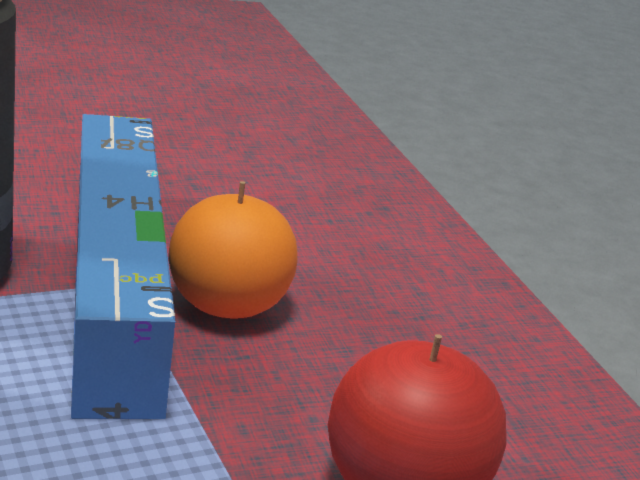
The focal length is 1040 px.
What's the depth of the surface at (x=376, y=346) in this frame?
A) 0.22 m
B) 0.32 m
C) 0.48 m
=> C) 0.48 m
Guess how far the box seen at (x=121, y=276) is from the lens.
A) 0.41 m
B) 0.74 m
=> A) 0.41 m
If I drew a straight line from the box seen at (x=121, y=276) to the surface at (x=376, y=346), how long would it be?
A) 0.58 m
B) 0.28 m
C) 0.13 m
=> C) 0.13 m
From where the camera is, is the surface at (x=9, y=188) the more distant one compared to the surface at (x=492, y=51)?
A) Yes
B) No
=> B) No
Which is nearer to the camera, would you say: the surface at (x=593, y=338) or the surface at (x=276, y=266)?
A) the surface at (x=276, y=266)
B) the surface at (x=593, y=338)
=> A) the surface at (x=276, y=266)
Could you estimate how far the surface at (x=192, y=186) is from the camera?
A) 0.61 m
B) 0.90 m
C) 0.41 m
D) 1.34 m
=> A) 0.61 m
